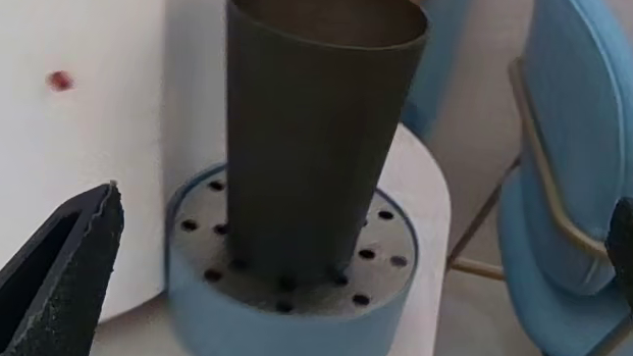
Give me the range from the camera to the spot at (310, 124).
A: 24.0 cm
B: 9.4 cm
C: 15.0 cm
A
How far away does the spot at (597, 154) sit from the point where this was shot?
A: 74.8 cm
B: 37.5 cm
A
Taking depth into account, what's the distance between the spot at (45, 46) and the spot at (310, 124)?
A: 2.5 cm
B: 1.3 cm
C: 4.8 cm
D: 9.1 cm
D
